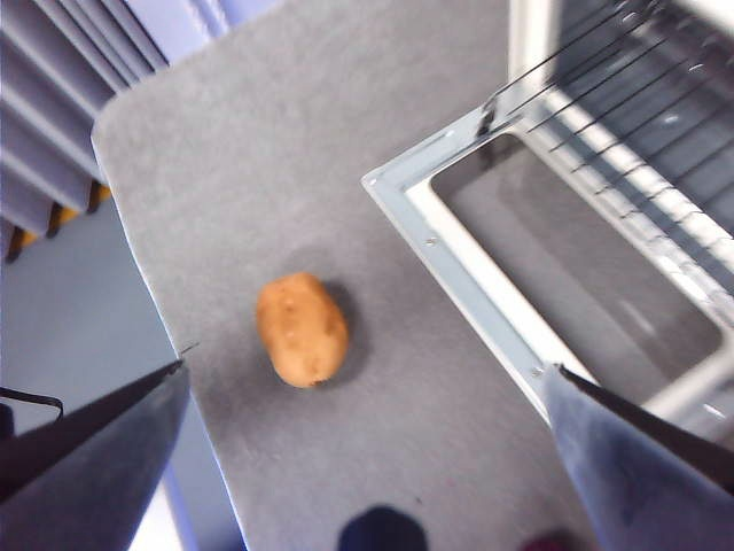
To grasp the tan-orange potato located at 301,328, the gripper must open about 0.064 m.
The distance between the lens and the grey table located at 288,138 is 0.524 m.
